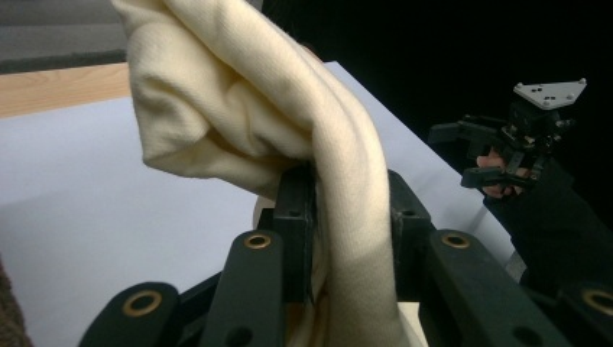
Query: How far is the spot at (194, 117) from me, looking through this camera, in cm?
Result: 8.5cm
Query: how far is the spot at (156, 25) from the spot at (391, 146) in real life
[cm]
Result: 52.3cm
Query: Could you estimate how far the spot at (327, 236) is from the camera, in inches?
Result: 3.2in
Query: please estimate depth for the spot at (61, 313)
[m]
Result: 0.246m
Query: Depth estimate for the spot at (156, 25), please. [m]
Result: 0.080m
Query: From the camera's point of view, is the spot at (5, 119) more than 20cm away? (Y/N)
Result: Y
